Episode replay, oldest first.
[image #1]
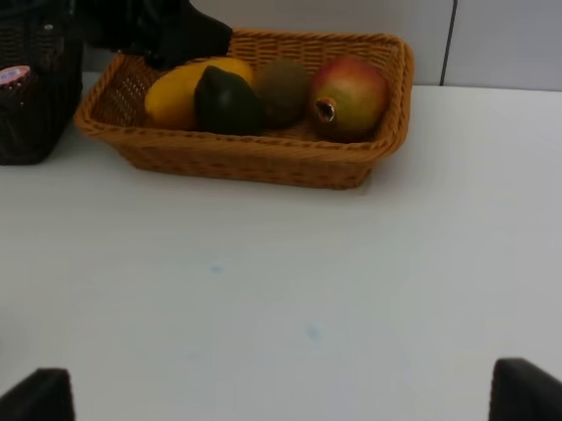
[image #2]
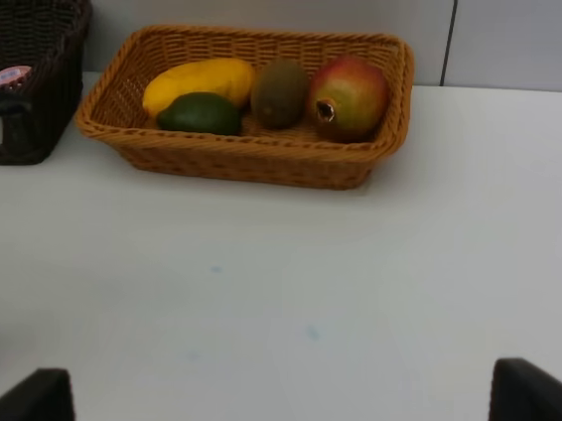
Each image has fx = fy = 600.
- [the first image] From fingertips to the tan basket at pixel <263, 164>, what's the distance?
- 43.2 centimetres
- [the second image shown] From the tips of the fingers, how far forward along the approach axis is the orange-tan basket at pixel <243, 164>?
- 43.3 centimetres
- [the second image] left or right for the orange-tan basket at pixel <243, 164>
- left
